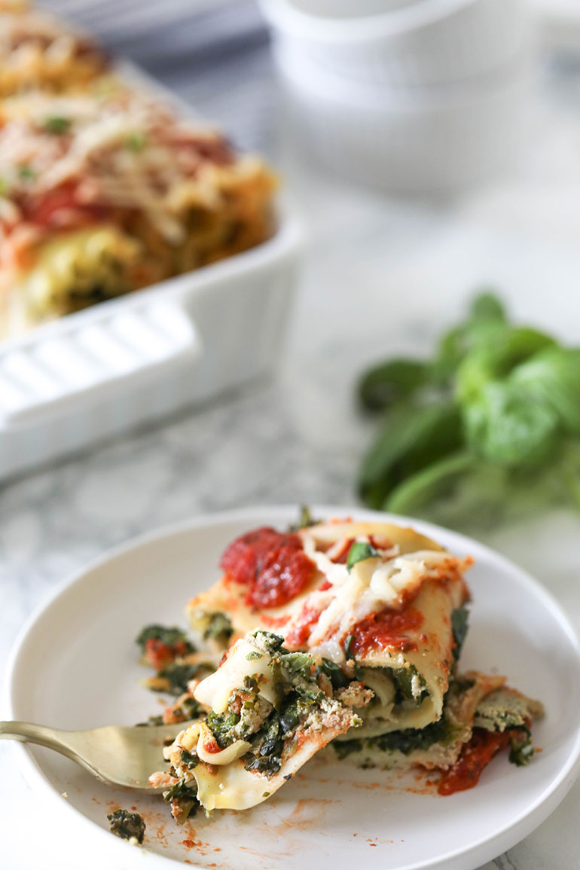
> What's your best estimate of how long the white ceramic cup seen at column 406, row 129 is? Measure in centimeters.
9.8 cm
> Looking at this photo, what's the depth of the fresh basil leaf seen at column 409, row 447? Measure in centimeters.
45.1 cm
